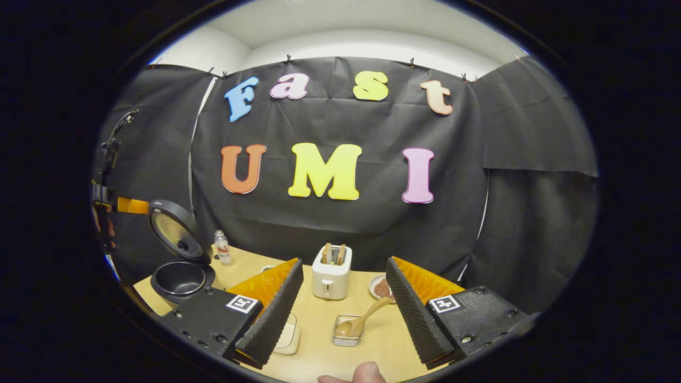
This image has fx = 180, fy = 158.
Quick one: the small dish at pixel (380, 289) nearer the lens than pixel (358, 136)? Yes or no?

Yes.

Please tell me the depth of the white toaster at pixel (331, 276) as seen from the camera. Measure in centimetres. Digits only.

49.1

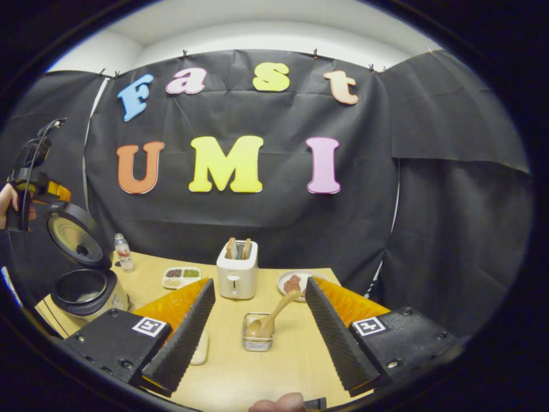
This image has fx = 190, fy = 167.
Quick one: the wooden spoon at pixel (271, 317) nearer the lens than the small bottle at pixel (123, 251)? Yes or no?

Yes.

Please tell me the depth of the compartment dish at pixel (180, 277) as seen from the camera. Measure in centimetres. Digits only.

62.2

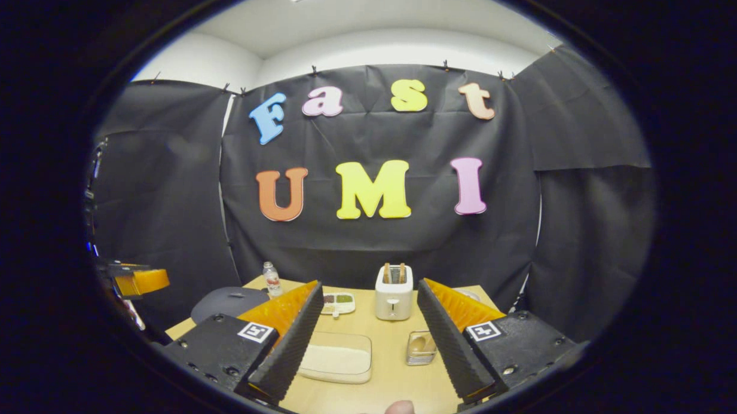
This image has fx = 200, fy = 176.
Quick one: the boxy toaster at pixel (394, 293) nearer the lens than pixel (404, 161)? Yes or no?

Yes.

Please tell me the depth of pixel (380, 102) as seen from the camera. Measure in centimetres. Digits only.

90.7

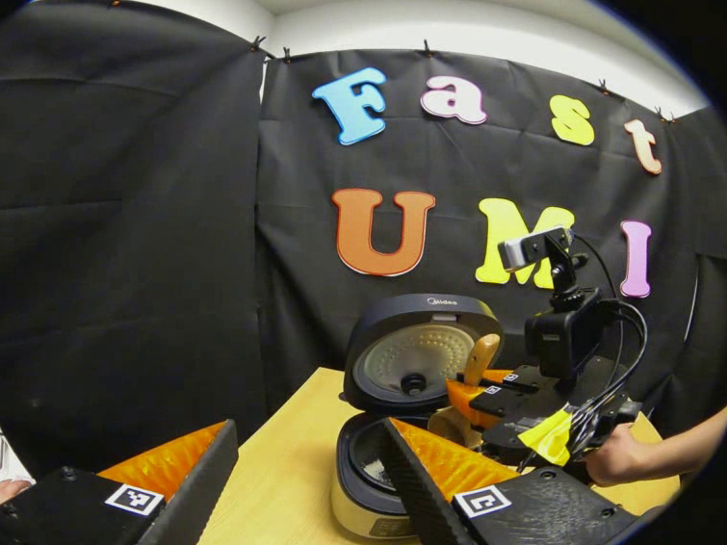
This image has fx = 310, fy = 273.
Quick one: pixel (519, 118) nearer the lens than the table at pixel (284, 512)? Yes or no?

No.

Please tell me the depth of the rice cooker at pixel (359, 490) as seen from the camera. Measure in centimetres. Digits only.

28.4

